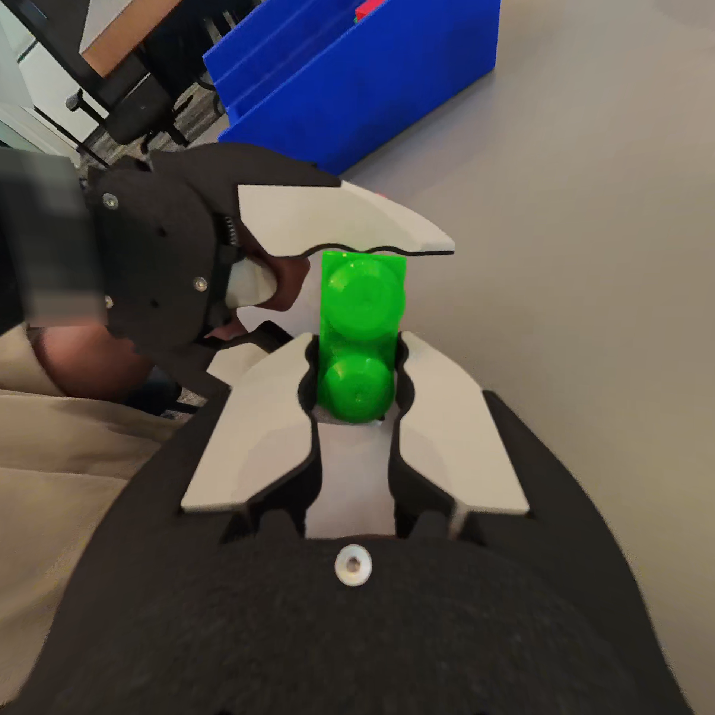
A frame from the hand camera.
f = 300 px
What depth would a depth sensor at the camera report for pixel <568, 250>, in m? Digits only.
0.213
What distance separates pixel <553, 179> from the camera, in m? Digits only.
0.237
I want to know how far pixel <141, 86> is from the camera. Measure in m. Digits only.
1.680
Pick the nearer of the green block seen at <361, 309> and pixel <0, 553>.
green block seen at <361, 309>
Need depth of pixel <236, 213> from the camera. Measure in m. Digits only.
0.121
Tell me the distance from the viewpoint to pixel <104, 154>. Measure in m. Digits only.
3.300
Give me the range from the camera to pixel <65, 415>. Measure in m. Digits only.
0.261
Length of the straight line joining the green block seen at <361, 309> and pixel <65, 415>, in m? Digits only.
0.310
